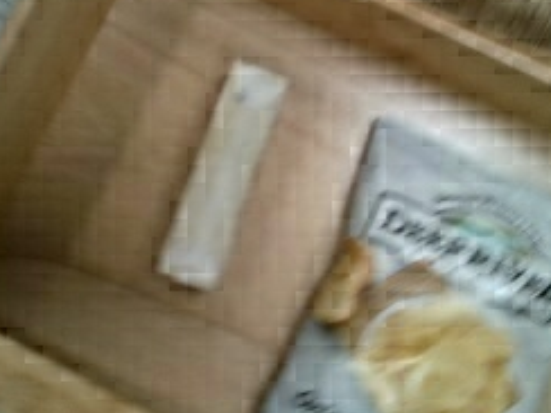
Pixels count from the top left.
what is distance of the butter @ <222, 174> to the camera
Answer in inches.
Close to 14.0 inches.

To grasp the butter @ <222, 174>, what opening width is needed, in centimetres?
Close to 3.1 centimetres.

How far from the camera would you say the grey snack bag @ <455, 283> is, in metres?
Somewhere near 0.334 metres.

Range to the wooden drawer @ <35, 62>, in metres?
It's about 0.342 metres away.

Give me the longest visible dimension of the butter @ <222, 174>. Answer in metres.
About 0.118 metres.

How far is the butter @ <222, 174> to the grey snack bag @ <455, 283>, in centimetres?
The distance is about 12.5 centimetres.

